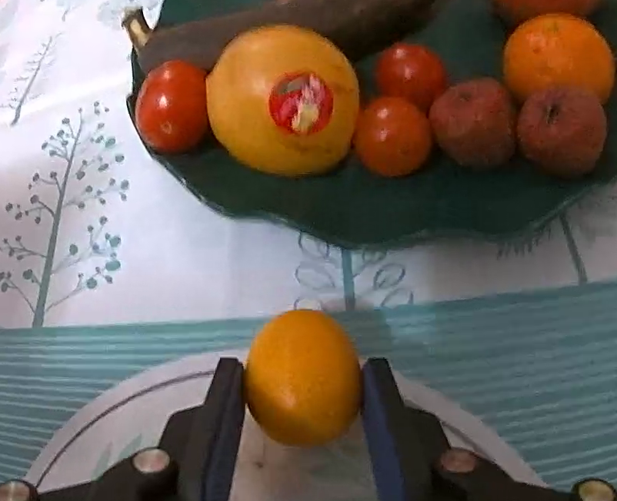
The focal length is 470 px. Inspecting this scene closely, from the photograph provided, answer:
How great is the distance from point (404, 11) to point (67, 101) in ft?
0.634

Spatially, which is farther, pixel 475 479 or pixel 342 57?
pixel 342 57

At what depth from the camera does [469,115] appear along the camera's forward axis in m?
0.143

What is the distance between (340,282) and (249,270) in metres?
0.033

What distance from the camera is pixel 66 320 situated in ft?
0.558

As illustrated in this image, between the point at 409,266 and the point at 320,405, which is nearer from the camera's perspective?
the point at 320,405

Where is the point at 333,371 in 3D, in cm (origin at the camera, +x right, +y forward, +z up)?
(0.6, 11.2, -2.9)

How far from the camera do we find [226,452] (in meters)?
0.090

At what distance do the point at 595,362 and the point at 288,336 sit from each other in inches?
3.89

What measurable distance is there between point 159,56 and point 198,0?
0.067 meters

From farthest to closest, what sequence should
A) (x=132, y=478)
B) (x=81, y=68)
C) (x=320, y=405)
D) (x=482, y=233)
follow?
(x=81, y=68) > (x=482, y=233) > (x=320, y=405) > (x=132, y=478)

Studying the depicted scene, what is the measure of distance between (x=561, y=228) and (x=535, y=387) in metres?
0.059

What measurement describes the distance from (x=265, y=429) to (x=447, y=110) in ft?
0.378

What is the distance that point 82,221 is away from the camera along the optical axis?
7.57 inches

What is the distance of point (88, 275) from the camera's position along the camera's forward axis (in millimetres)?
178

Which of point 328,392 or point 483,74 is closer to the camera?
point 328,392

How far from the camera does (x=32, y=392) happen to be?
0.516ft

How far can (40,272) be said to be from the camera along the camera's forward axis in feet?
0.603

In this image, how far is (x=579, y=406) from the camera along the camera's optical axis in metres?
0.123

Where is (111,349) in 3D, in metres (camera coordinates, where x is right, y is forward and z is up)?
(-0.073, 0.160, -0.037)

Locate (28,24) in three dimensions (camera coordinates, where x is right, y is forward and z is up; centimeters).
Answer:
(-24.1, 31.8, 19.5)

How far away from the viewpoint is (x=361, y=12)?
174mm

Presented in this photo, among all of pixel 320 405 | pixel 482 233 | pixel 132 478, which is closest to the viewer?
pixel 132 478
